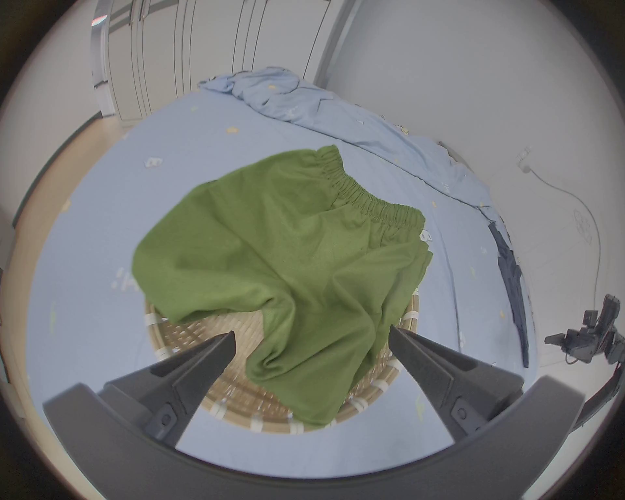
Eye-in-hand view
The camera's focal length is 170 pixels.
Question: Which one is more in the foreground, the spot at (438, 150) or the spot at (313, 200)?
Answer: The spot at (313, 200)

Question: Estimate the distance between the camera and the spot at (182, 337). Use cm.
Answer: 10.9 centimeters

Question: How do the spot at (335, 352) and the spot at (433, 160) compare, which is closer to the camera?
Answer: The spot at (335, 352)

Question: Can you tell how far the spot at (384, 222) is from the camera? Use cm.
Answer: 18.1 centimeters

Question: Tell me the distance from the viewpoint to the spot at (320, 200). Use cm.
Answer: 18.7 centimeters

